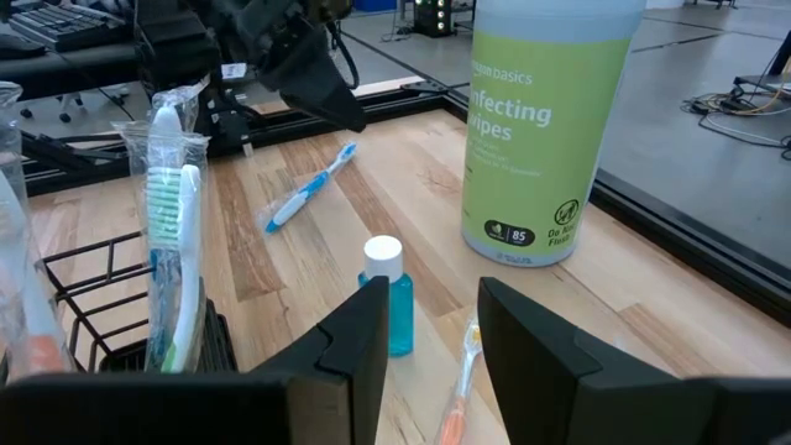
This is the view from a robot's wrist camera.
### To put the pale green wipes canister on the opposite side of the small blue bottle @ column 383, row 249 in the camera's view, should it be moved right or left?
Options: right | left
left

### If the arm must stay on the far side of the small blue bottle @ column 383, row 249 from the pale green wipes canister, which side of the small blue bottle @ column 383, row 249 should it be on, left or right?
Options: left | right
left

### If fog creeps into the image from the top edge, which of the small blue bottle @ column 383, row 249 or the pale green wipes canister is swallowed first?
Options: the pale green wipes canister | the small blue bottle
the pale green wipes canister

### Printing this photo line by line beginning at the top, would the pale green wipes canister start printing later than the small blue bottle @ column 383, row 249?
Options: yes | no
no

